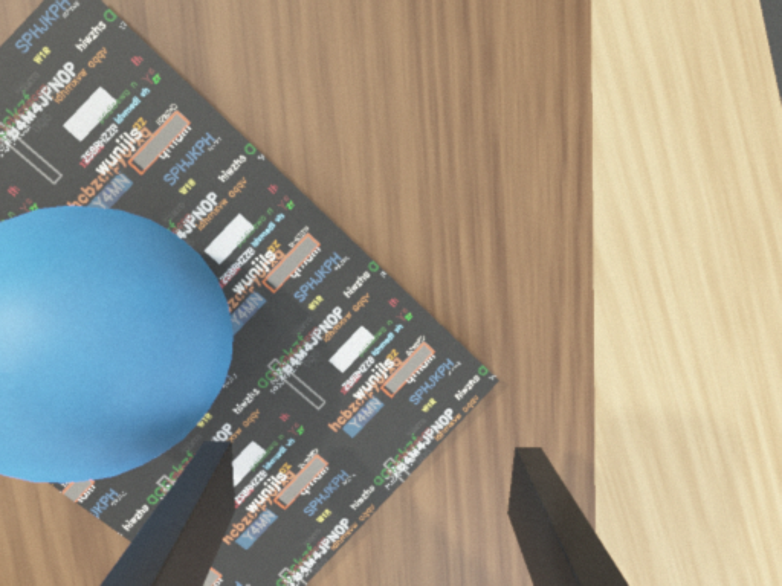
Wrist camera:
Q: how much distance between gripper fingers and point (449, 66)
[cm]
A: about 13.6 cm
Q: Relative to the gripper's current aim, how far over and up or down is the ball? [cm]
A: left 5.2 cm / up 4.2 cm
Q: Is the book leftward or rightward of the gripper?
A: left
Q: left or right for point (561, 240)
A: right
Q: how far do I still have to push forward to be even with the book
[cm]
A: about 5.1 cm
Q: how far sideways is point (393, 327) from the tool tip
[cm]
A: right 0.6 cm
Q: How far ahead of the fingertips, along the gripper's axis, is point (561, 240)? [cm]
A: about 7.4 cm
